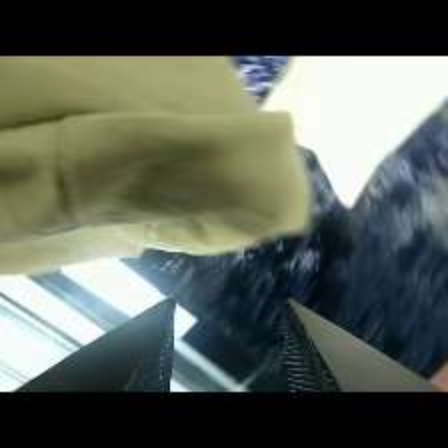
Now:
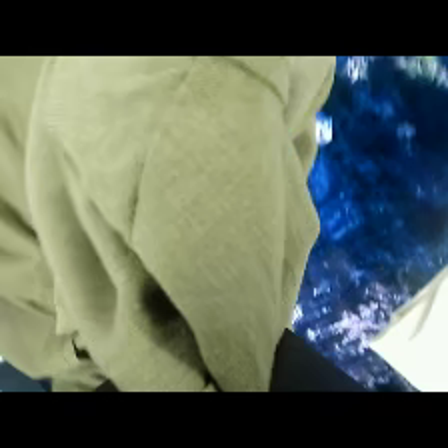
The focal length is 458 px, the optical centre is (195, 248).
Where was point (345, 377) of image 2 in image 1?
on the gripper
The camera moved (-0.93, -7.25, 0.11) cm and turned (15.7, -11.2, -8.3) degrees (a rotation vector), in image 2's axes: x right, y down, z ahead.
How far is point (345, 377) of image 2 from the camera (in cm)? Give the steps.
Match in image 1: it moves with the camera, so can't triangulate
Estimated depth ≈ 10.9 cm
